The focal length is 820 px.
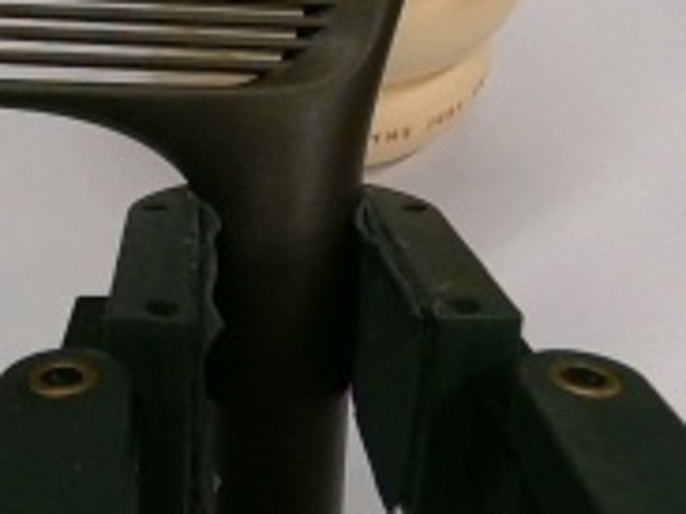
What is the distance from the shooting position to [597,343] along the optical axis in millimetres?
222

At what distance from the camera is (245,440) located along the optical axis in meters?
0.10

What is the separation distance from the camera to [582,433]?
0.07 metres

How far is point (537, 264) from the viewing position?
0.23 m

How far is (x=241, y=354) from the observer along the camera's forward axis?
9.8cm

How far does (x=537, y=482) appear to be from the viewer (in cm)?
7.0

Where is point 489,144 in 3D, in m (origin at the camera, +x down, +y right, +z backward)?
(-0.034, 0.043, -0.256)

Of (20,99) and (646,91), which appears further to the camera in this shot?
(646,91)

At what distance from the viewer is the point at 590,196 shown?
25.0 cm

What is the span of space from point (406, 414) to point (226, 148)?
36 mm

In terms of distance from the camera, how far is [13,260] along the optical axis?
0.663 ft

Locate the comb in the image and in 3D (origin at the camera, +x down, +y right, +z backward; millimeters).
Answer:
[279,88], at (-19, -8, -93)

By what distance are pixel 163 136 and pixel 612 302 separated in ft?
0.55

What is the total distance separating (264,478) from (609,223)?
174 millimetres

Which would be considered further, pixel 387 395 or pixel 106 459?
pixel 387 395

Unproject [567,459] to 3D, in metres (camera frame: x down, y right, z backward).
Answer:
(0.016, 0.017, -0.066)
